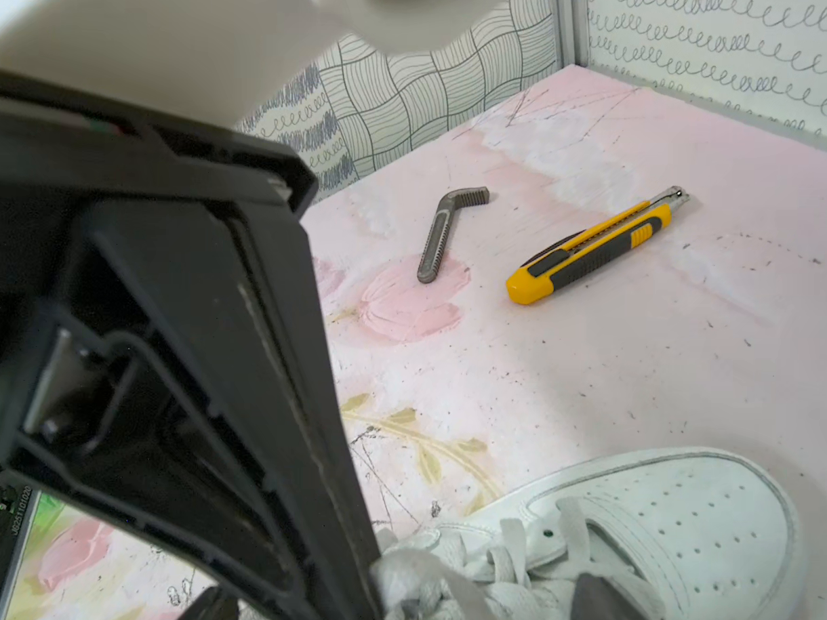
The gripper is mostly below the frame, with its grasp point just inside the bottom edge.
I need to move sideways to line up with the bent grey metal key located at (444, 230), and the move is 3.8 centimeters to the right.
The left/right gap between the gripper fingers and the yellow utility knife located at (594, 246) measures 14.4 centimeters to the right.
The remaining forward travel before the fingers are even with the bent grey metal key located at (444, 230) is 37.8 centimeters.
